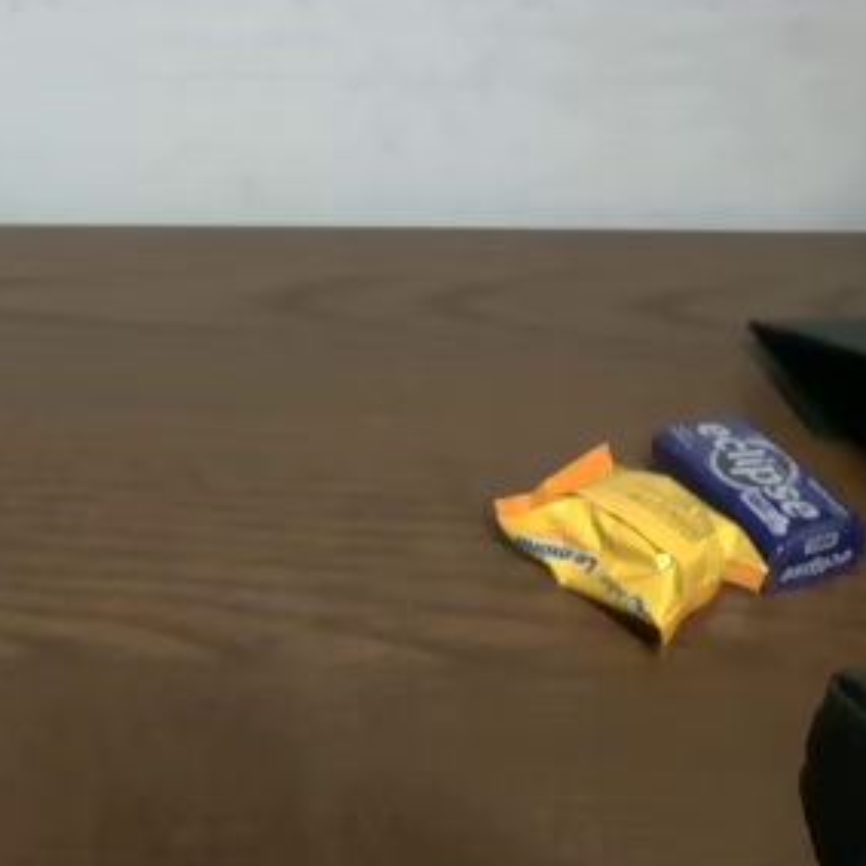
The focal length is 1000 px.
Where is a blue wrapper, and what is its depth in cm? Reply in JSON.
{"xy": [723, 460], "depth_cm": 36.7}
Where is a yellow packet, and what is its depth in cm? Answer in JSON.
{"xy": [622, 533], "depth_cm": 33.1}
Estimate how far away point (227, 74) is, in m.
0.57
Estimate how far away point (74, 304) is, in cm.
52.8
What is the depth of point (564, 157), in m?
0.59
